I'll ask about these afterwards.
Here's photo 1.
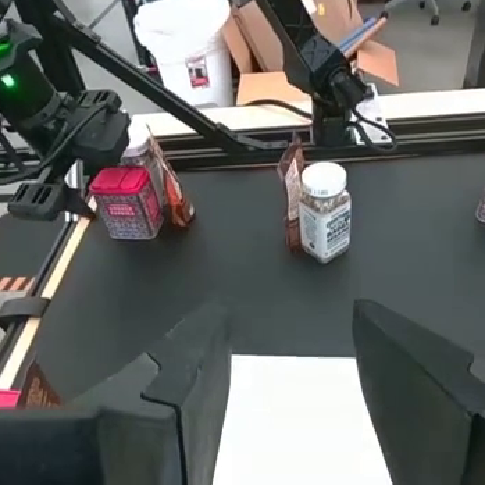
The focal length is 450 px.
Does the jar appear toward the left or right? Right
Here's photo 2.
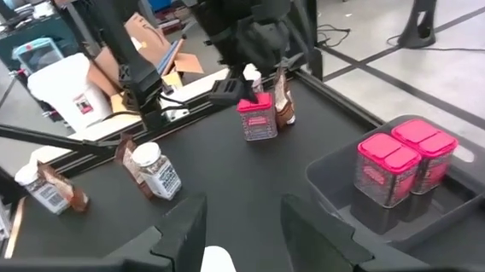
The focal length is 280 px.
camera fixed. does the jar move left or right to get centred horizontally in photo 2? Right
